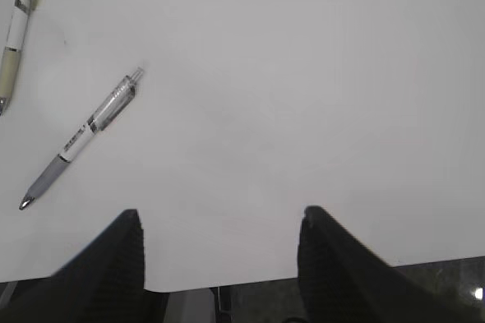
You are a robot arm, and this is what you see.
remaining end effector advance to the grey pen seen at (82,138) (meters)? 0.199 meters
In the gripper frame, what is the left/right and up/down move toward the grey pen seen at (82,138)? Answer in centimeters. left by 10.7 centimeters / down by 6.5 centimeters
